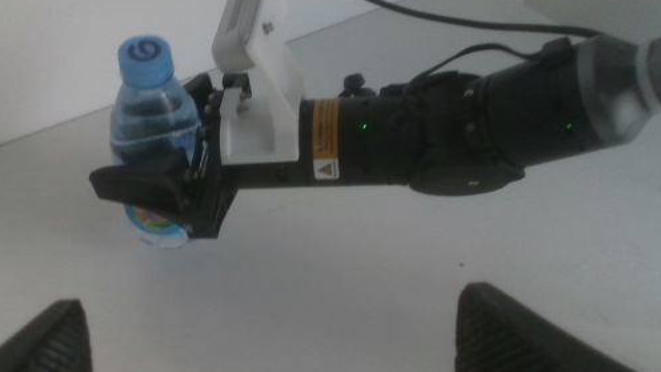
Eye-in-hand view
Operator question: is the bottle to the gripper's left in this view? Yes.
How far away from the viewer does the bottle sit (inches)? 14.6
